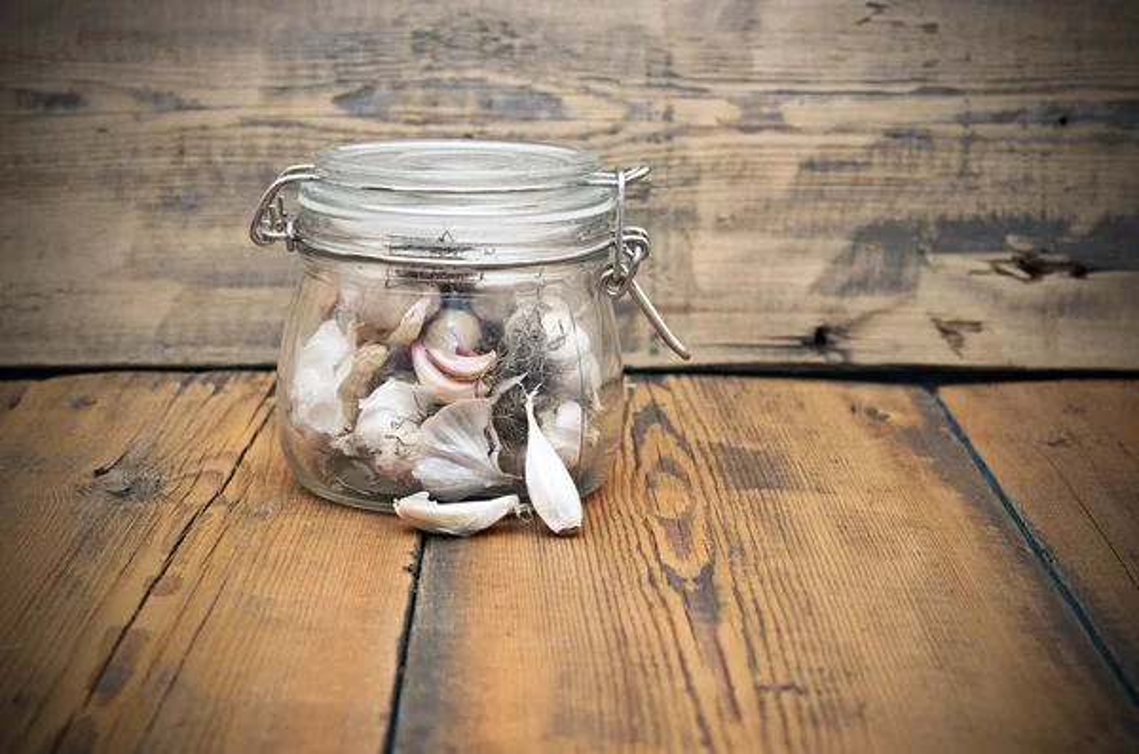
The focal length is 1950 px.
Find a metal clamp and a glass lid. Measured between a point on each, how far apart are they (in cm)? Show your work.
Metal clamp: at (614, 270), depth ≈ 59.6 cm
Glass lid: at (456, 166), depth ≈ 59.9 cm
Gap in the image plane ≈ 5.8 cm
Depth gap = 59.9 − 59.6 = 0.3 cm
Straight-line distance = √(gap in the image plane² + depth gap²) = √(5.8² + 0.3²) = 5.8 cm
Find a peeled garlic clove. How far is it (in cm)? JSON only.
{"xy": [549, 481], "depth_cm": 56.9}
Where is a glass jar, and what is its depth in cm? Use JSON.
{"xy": [452, 316], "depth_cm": 56.7}
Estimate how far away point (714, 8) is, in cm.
73.0
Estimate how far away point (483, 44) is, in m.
0.729
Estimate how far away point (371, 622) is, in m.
0.519
